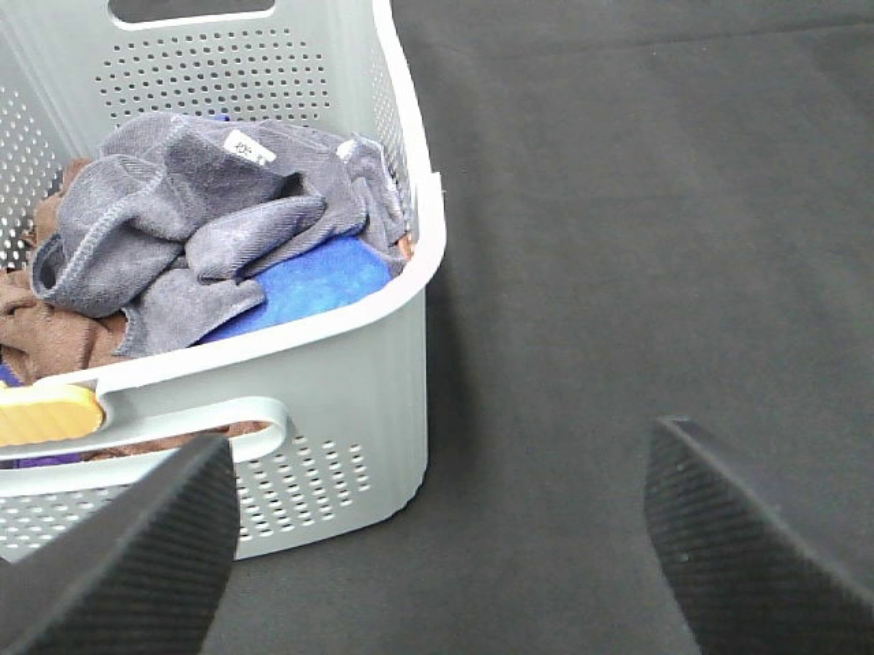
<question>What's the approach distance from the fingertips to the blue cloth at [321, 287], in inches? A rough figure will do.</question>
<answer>11 inches</answer>
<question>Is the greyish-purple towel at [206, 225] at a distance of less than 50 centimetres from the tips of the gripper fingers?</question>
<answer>yes</answer>
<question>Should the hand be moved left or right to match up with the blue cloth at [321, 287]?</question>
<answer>left</answer>
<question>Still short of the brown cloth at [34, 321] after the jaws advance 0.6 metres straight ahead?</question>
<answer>no</answer>
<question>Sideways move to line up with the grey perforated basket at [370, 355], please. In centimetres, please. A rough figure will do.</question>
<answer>left 2 centimetres</answer>
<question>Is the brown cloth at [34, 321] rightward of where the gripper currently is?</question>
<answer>no</answer>
